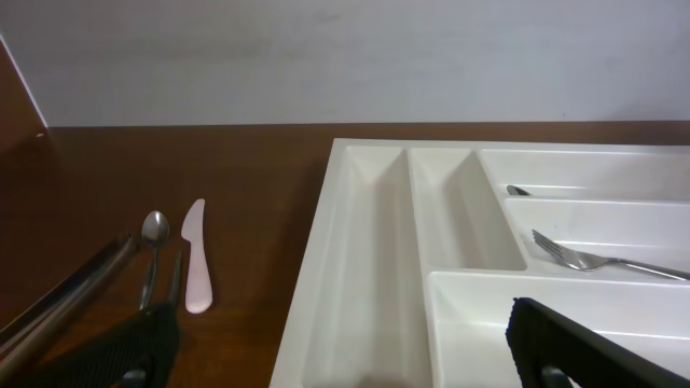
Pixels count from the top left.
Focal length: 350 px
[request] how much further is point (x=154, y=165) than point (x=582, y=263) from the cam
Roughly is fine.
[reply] ~171 mm
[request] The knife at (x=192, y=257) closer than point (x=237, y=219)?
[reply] yes
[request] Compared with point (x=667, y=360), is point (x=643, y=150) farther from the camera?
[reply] yes
